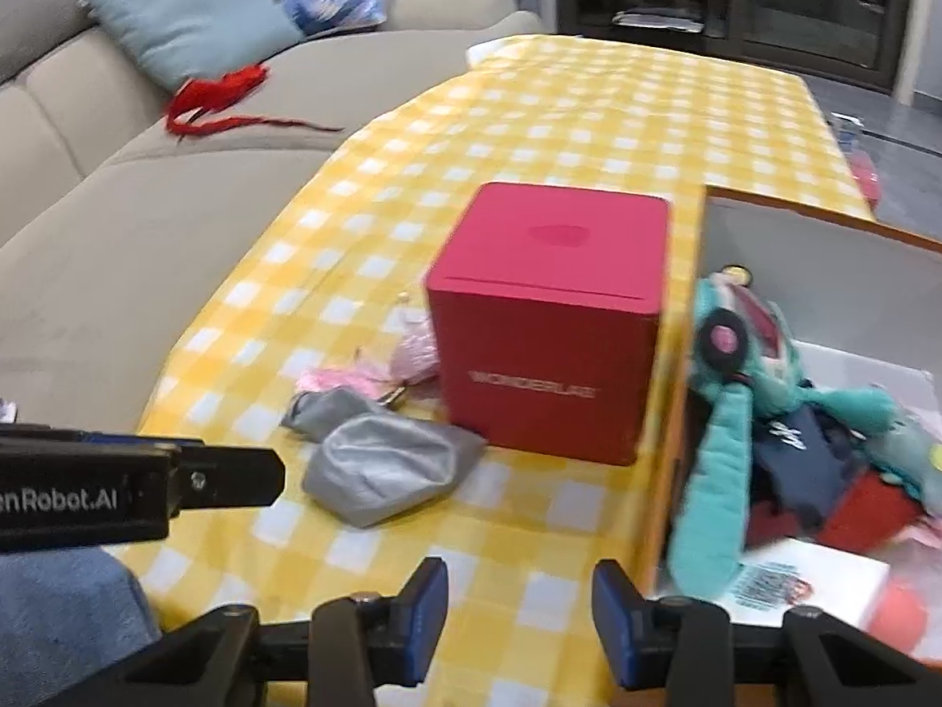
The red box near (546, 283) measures 10.8 centimeters across.
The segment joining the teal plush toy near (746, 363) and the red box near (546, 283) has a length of 11.1 centimeters.
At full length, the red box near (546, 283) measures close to 15.5 centimeters.
